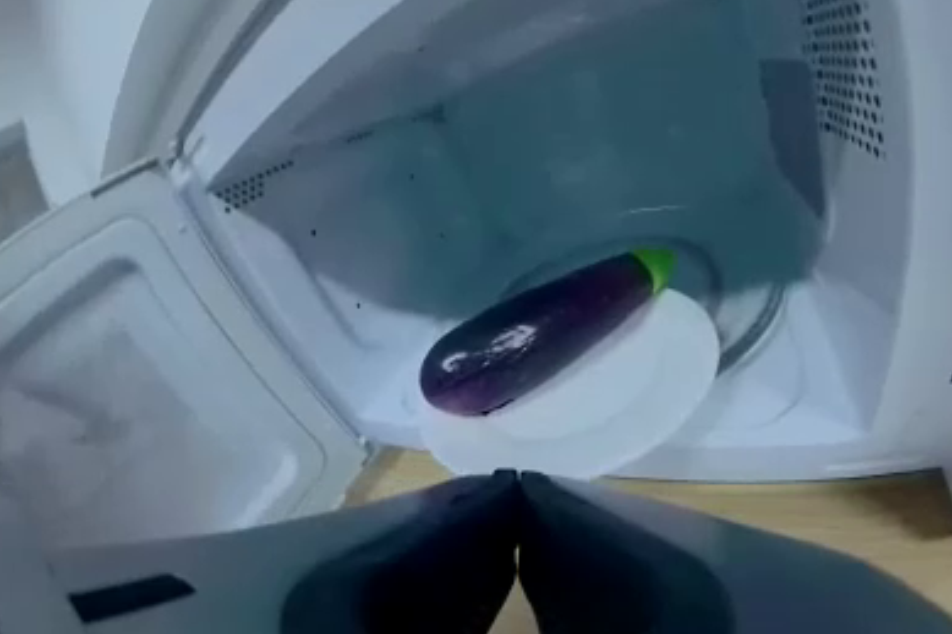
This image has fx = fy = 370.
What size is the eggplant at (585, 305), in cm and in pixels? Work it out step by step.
Actual size ~ 15.5 cm
Edge pixels: (427, 396), (672, 256)
Size in pixels = sqrt((672 - 427)**2 + (396 - 256)**2) = 282 px
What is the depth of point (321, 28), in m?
0.09
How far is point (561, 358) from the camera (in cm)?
18.0
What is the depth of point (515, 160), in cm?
36.5
